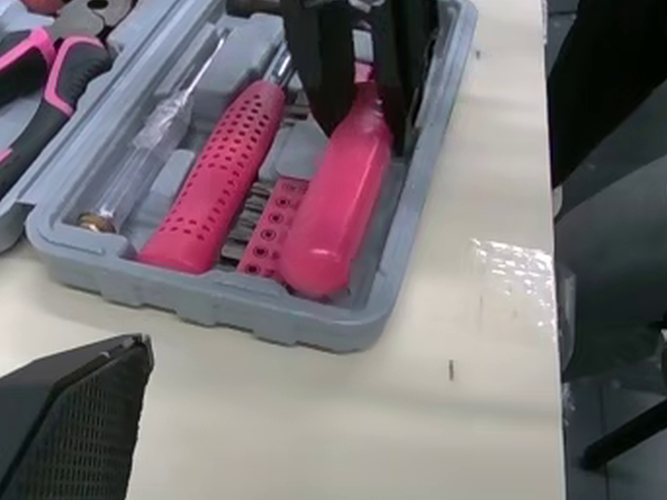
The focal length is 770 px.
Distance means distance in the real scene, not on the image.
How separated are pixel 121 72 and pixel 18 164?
6.3 centimetres

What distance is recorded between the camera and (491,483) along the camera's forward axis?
0.208 metres

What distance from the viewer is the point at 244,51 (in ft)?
1.055

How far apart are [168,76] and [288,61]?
0.050m

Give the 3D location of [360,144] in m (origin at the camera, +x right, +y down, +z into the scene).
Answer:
(0.009, -0.035, 0.255)

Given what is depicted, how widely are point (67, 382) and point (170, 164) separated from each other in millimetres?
207

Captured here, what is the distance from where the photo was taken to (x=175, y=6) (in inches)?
13.54

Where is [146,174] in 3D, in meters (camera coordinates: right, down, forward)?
(-0.066, -0.027, 0.272)

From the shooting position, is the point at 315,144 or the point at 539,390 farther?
the point at 315,144

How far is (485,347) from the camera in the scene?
240 millimetres

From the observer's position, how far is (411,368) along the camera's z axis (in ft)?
0.762

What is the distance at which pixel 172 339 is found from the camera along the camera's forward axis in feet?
0.773

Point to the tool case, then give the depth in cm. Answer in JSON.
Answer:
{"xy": [214, 308], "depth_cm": 22.9}

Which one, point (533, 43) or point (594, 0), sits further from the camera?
point (594, 0)

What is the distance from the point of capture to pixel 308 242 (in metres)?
0.228

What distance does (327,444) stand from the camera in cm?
21.4

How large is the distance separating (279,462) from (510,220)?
0.126 metres

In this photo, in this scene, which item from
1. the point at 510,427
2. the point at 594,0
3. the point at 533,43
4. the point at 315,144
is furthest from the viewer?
the point at 594,0
